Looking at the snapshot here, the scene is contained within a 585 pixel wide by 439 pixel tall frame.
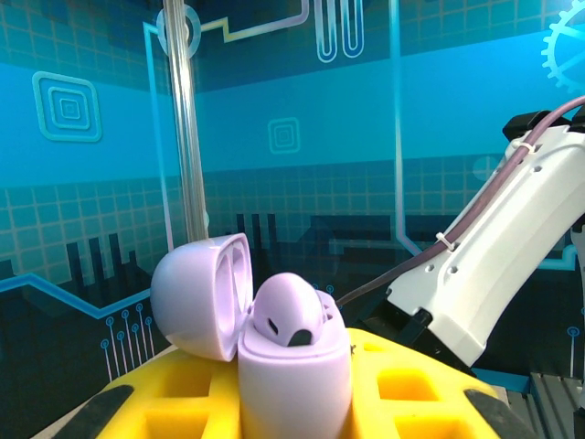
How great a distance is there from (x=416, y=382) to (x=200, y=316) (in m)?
0.04

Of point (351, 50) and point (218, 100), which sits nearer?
point (351, 50)

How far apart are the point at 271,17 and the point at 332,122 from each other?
0.862 ft

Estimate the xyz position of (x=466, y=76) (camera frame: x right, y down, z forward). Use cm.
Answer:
(30.7, -25.1, 62.2)

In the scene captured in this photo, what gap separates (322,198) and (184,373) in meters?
0.71

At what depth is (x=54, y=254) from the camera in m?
0.61

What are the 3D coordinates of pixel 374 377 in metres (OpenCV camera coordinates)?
(0.015, 0.029, 0.064)

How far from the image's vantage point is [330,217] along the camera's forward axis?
772mm

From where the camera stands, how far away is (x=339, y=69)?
0.71m

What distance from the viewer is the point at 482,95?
617 millimetres

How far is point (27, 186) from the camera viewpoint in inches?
22.65

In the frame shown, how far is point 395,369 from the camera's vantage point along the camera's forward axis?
0.07 m

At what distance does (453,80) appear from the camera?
2.070ft

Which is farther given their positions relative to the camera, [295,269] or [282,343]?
[295,269]

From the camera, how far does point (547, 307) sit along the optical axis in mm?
620

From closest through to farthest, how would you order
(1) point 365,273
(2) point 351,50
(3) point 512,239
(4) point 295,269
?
(3) point 512,239 < (2) point 351,50 < (1) point 365,273 < (4) point 295,269

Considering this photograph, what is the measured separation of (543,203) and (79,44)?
30.29 inches
